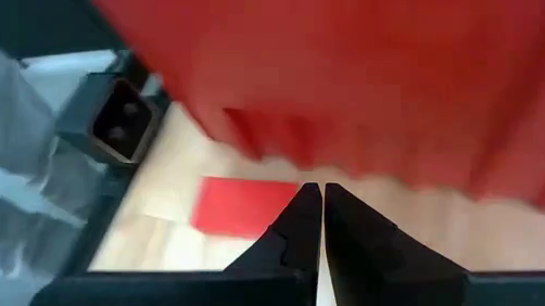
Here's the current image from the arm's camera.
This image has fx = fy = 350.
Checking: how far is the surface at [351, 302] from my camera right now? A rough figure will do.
The camera sees the surface at [351, 302] at a depth of 7 centimeters.

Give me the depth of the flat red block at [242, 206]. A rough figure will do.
The z-distance from the camera to the flat red block at [242, 206] is 20 centimeters.

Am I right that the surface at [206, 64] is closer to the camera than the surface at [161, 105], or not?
yes

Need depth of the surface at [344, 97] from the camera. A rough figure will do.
The camera sees the surface at [344, 97] at a depth of 14 centimeters.

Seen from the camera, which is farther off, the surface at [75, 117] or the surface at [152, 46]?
Ranking the surface at [75, 117] and the surface at [152, 46] by depth, the farther comes out as the surface at [75, 117].

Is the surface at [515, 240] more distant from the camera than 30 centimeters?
no

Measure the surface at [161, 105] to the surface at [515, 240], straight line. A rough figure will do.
A straight line from the surface at [161, 105] to the surface at [515, 240] would be 23 centimeters long.

